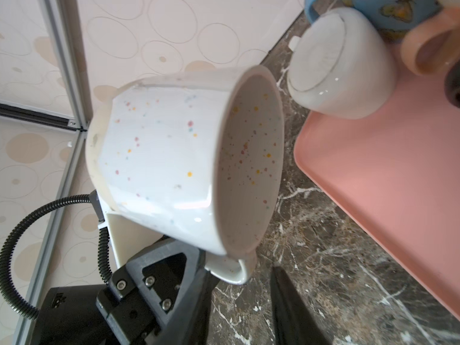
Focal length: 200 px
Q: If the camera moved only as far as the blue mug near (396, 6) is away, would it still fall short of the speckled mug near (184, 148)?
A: No
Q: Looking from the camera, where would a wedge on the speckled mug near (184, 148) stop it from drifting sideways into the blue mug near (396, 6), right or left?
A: Right
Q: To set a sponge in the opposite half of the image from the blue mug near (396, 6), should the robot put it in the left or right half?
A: Left
